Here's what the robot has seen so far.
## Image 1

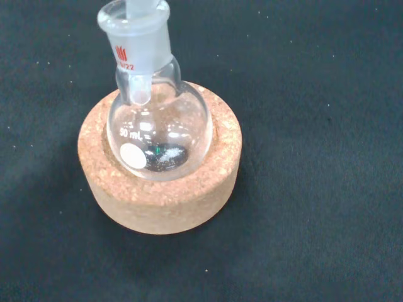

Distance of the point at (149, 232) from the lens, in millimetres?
185
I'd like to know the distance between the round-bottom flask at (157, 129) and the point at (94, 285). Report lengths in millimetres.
75
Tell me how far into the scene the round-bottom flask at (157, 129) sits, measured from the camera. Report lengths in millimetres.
162
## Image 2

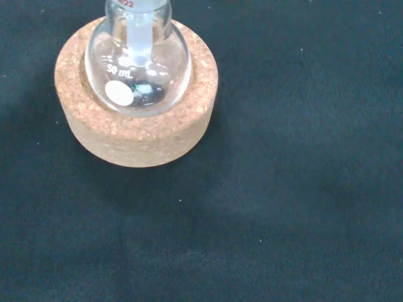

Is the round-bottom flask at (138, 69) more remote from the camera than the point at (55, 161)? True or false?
False.
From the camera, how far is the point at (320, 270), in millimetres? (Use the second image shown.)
183
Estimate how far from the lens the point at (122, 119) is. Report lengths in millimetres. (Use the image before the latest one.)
163
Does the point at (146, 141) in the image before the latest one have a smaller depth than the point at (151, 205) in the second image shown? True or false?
True.
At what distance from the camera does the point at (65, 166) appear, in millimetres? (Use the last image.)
193
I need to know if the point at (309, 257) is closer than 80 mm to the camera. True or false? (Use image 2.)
False.
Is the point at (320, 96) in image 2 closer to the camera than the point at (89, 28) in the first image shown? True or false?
True.
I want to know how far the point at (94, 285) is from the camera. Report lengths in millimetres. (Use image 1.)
172
